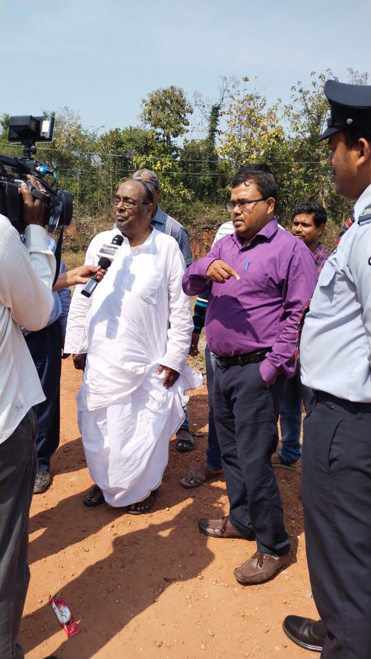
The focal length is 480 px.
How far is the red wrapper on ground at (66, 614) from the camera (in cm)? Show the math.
Edges: (52, 596), (74, 635)
True span ≈ 23.1 cm
Span in pixels = √((74 - 52)² + (635 - 596)²) = 45 px
Depth = focal length · true span / span in pixels = 480 · 23.1 / 45 = 246.4 cm
